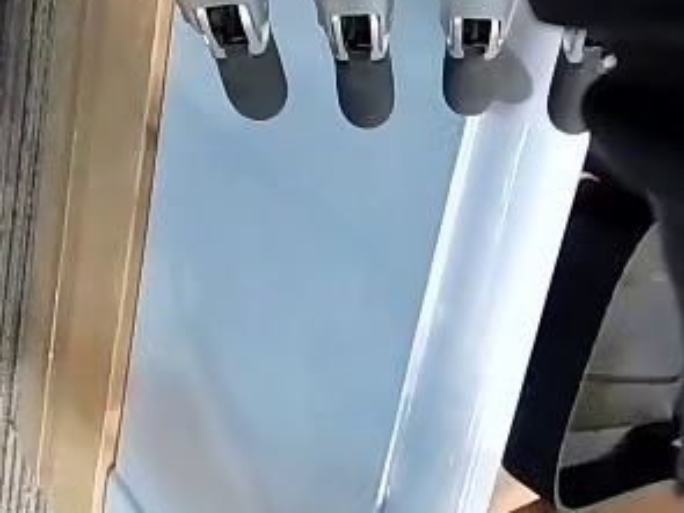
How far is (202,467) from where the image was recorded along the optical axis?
1.289 feet

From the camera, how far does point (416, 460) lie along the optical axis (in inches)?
8.34

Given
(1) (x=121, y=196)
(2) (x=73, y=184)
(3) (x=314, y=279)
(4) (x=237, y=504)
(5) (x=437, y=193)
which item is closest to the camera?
(5) (x=437, y=193)

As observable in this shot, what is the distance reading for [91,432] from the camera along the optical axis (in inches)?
20.99

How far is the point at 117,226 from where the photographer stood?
507 millimetres

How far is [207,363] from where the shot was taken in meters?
0.393

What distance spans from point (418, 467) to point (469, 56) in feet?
0.395

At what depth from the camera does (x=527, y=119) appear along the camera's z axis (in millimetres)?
183

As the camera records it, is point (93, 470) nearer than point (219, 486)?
No

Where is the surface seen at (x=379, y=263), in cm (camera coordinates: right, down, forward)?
(1.3, 0.2, 25.1)

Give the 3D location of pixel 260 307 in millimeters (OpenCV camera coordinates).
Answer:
(-37, 24, 340)

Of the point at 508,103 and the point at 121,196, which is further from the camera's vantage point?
the point at 121,196

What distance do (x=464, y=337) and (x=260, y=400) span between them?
0.525ft

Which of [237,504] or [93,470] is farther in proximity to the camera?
[93,470]

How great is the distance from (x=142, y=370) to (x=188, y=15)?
38.6 cm

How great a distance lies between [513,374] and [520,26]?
9.4 cm

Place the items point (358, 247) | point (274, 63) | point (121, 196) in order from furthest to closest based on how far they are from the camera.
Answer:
point (121, 196) → point (358, 247) → point (274, 63)

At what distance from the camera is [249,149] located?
0.356 metres

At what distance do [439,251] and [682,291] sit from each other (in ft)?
0.443

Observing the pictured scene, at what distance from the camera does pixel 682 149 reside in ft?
0.202

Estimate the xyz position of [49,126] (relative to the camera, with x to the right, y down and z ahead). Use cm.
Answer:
(-24.1, -10.8, 63.3)

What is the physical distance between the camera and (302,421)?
0.974 feet

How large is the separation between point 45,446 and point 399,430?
479mm
